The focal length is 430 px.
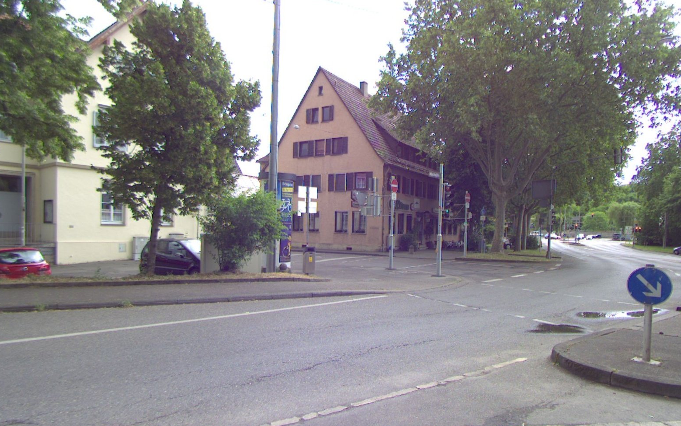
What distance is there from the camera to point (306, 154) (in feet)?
119

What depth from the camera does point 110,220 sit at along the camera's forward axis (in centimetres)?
2223

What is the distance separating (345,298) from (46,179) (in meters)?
18.6

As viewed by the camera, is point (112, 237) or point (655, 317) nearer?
point (655, 317)

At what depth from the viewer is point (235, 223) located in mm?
12634

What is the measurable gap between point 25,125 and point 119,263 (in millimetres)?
9232

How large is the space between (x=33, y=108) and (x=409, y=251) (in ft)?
74.8

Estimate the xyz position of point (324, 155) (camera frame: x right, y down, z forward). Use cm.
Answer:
(-134, -443, 3531)

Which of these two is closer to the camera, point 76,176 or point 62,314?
point 62,314

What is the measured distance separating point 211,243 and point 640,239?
81327 mm

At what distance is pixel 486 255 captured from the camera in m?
26.0

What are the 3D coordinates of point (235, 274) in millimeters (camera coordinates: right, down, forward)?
(-2761, 1564, 11247)

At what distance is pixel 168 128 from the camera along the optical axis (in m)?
11.7

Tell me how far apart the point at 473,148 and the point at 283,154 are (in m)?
15.9

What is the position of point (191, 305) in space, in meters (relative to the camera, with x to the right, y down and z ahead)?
(-2.83, 1.69, 8.04)

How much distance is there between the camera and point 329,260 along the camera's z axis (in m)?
22.0

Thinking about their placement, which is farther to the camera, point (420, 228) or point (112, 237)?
point (420, 228)

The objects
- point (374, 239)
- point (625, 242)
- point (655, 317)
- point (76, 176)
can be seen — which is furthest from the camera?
point (625, 242)

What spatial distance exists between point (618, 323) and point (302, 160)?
31.3 m

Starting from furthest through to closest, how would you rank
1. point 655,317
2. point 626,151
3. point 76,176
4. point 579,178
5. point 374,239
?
point 579,178
point 626,151
point 374,239
point 76,176
point 655,317

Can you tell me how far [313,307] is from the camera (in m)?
8.39

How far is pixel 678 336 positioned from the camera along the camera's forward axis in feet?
19.5

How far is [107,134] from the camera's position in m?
10.8
